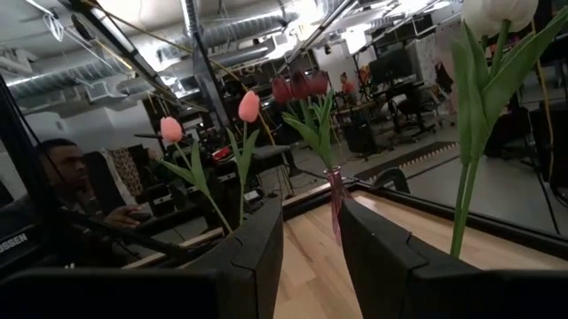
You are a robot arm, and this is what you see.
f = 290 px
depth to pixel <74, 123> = 4.52 m.
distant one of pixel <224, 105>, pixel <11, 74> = Pixel <11, 74>.
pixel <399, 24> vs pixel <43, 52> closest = Pixel <43, 52>.
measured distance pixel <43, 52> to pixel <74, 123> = 1.25 m.
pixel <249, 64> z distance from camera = 5.20 m.
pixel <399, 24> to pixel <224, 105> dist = 5.16 m.
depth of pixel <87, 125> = 4.59 m.
